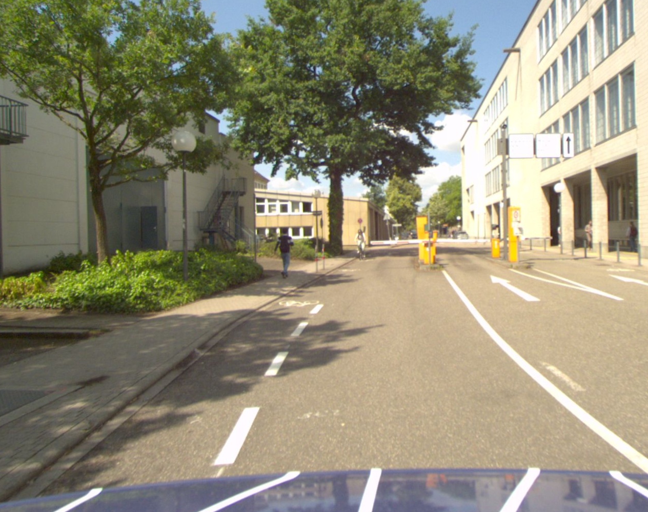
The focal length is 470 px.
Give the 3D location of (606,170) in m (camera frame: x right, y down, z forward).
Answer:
(15.70, -4.72, 23.83)

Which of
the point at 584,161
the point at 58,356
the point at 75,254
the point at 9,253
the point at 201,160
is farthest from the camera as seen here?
the point at 584,161

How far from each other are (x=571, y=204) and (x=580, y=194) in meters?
6.59

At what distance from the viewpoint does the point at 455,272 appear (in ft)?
56.0

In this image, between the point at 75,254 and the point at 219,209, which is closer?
the point at 75,254

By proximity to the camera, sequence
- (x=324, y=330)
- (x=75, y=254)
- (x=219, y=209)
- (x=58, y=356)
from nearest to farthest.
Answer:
(x=58, y=356)
(x=324, y=330)
(x=75, y=254)
(x=219, y=209)

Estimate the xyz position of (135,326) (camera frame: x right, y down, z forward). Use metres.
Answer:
(-3.34, 1.25, 9.02)

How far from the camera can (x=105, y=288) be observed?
31.2ft

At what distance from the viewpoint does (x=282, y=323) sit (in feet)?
29.4

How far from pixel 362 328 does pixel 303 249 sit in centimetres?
1562

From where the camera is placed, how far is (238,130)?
89.5 feet

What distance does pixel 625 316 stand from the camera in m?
7.96

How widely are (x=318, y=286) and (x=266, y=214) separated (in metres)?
35.7

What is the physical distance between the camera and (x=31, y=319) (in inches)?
371

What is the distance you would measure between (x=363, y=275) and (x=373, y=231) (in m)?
38.3

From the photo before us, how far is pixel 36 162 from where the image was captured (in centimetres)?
1610

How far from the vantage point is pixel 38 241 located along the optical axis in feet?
53.3

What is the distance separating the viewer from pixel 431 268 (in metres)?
17.0

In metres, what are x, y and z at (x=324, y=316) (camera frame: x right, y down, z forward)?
(0.09, 1.19, 9.36)

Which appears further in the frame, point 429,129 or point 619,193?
point 619,193

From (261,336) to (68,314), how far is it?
396cm

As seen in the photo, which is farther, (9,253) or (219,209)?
(219,209)

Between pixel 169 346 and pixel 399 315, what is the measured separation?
13.8 feet
